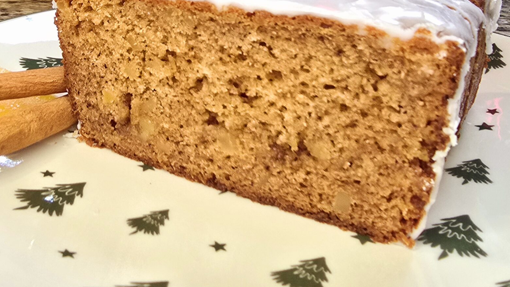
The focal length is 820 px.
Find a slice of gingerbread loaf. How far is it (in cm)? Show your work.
Location: (287, 73)
Opposite edges: (65, 53), (475, 90)
Apparent span = √((475 − 65)² + (90 − 53)²) = 412 px
Physical span ≈ 10.9 cm
Depth = focal length × physical span ÷ apparent span = 820 × 10.9 ÷ 412 = 21.7 cm
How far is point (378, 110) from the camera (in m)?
0.205
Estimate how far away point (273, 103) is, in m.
0.217
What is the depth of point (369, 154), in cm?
21.0
